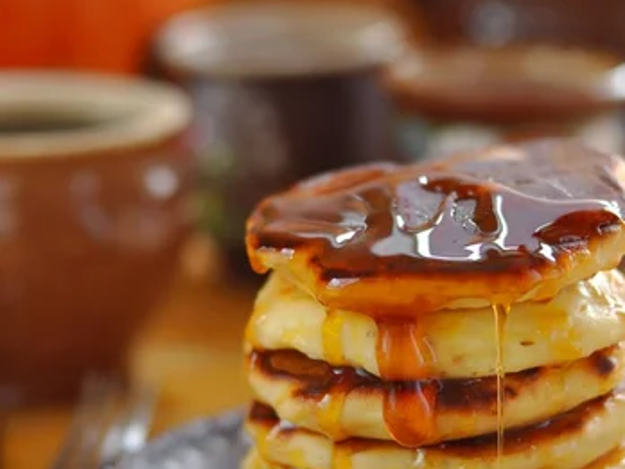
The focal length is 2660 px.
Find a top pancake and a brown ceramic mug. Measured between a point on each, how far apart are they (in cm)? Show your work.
Top pancake: at (451, 229), depth ≈ 57.0 cm
Brown ceramic mug: at (277, 97), depth ≈ 86.6 cm
Offset across the image ≈ 6.1 cm
Depth offset = 86.6 - 57.0 = 29.6 cm
Distance = sqrt(offset across the image^2 + depth offset^2) = sqrt(6.1^2 + 29.6^2) = 30.2 cm
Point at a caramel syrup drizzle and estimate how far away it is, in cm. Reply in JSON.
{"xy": [500, 421], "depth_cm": 57.1}
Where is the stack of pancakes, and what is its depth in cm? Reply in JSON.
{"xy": [448, 367], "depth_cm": 56.9}
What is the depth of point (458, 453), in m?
0.574
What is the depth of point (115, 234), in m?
0.761
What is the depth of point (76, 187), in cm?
75.0
